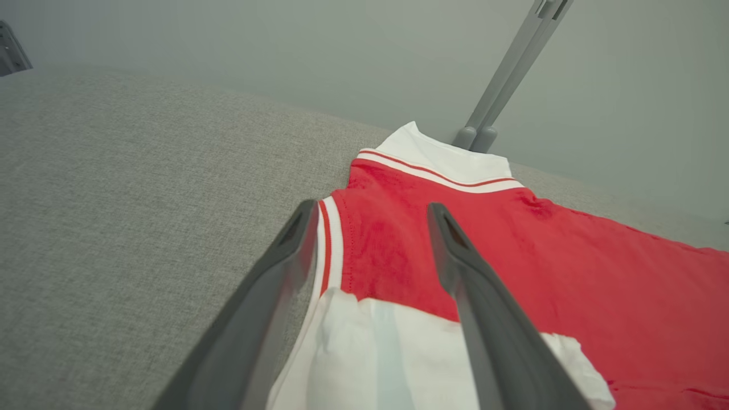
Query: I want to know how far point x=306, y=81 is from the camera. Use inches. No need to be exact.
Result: About 21 in.
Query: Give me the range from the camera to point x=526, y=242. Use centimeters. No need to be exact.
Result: It's 20 cm away.
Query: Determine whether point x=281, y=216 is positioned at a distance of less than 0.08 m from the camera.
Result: no
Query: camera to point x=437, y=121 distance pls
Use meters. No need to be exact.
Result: Around 0.58 m.
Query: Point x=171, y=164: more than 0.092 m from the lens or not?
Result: yes
